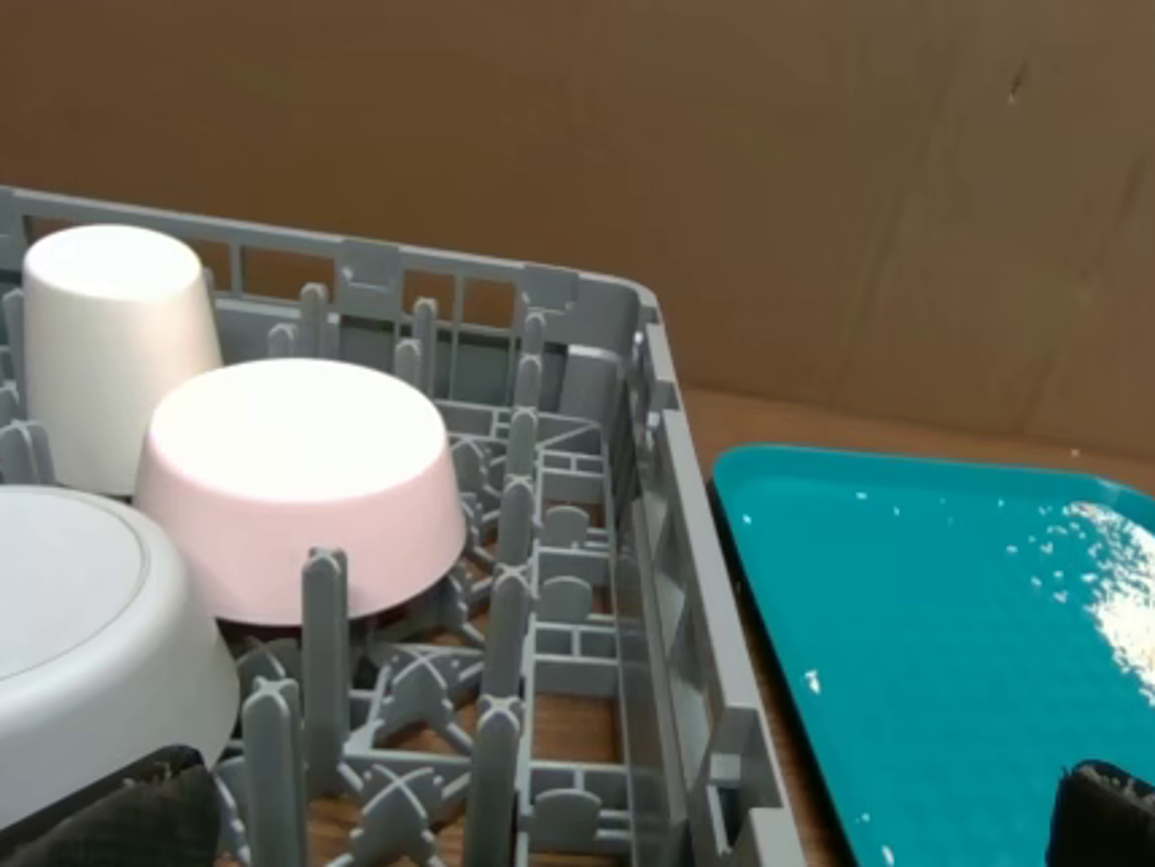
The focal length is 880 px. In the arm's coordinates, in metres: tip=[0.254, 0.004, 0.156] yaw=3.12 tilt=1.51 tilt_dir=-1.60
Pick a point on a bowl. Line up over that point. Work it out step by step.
Bowl: pixel (297, 467)
Going straight down, the gripper lands: below the image
Error right in the image ≈ -0.096 m
Error up in the image ≈ 0.179 m
Image right, in the arm's axes = (cos(yaw), sin(yaw)) = (cos(3.12), sin(3.12)) = (-1.000, 0.022)
Image up, in the arm's axes = (-sin(yaw), cos(yaw)) = (-0.022, -1.000)
Move = error right × image right + error up × image up = -0.096 × (-1.000, 0.022) + 0.179 × (-0.022, -1.000) = (0.092, -0.181) m
Goal = tip + move = (0.254, 0.004) + (0.092, -0.181) = (0.346, -0.177) m
Distance to move = √(0.092² + (-0.181)²) = 0.203 m
Lined up already (within 0.02 m)? 0.203 ≥ 0.02, so no
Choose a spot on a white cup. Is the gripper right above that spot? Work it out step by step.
White cup: pixel (117, 300)
Going straight down, the gripper lands: below the image
Error right in the image ≈ -0.173 m
Error up in the image ≈ 0.225 m
Image right, in the arm's axes = (cos(yaw), sin(yaw)) = (cos(3.12), sin(3.12)) = (-1.000, 0.022)
Image up, in the arm's axes = (-sin(yaw), cos(yaw)) = (-0.022, -1.000)
Move = error right × image right + error up × image up = -0.173 × (-1.000, 0.022) + 0.225 × (-0.022, -1.000) = (0.168, -0.229) m
Goal = tip + move = (0.254, 0.004) + (0.168, -0.229) = (0.422, -0.225) m
Distance to move = √(0.168² + (-0.229)²) = 0.284 m
Lined up (within 0.02 m)? 0.284 ≥ 0.02, so no
